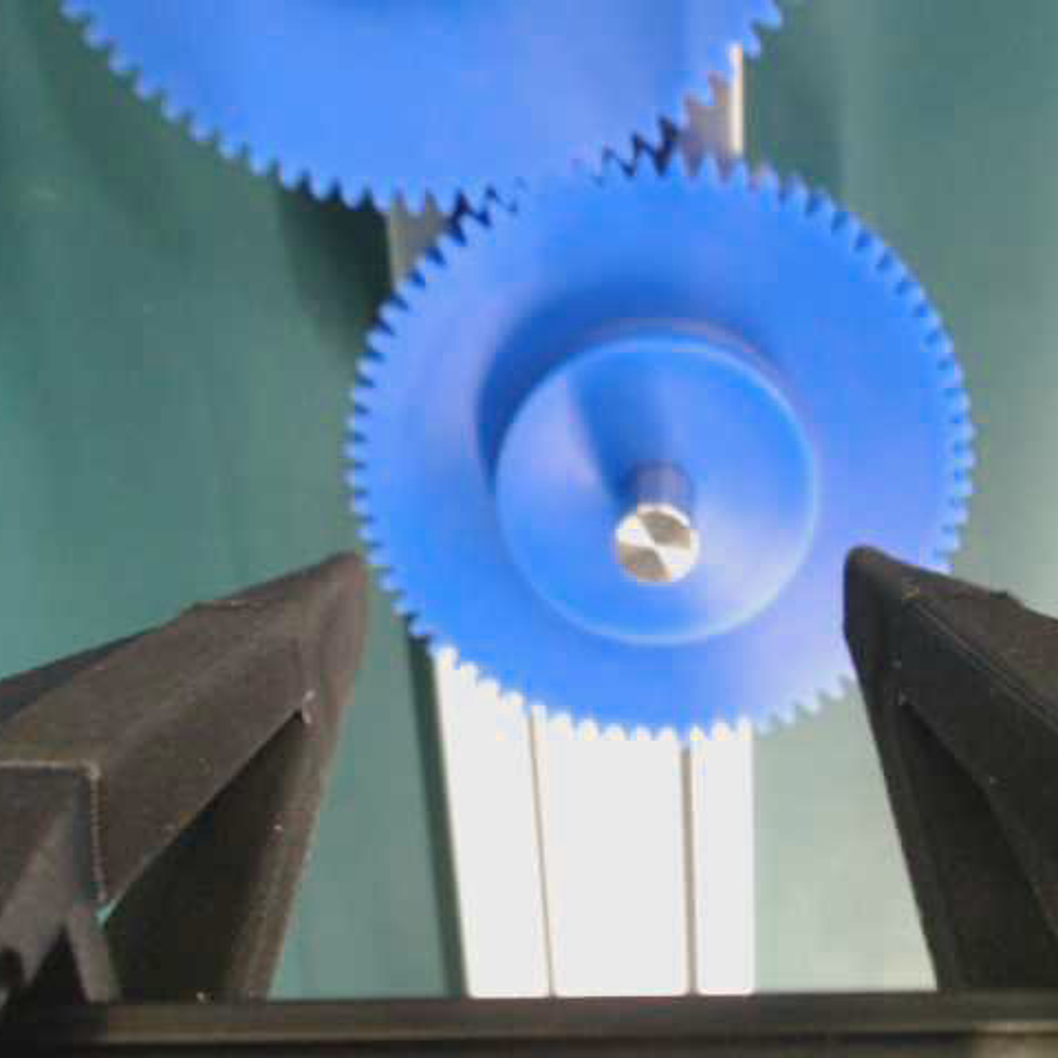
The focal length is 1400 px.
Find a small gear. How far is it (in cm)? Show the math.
Location: (664, 386)
Edge pixels: (355, 412), (968, 478)
Apparent span = √((968 − 355)² + (478 − 412)²) = 617 px
True span ≈ 10.1 cm
Depth = focal length × true span ÷ apparent span = 1400 × 10.1 ÷ 617 = 22.9 cm
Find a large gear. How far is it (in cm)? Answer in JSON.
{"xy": [395, 100], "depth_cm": 20.7}
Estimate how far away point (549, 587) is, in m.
0.226
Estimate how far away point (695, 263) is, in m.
0.214
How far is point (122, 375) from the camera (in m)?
0.279
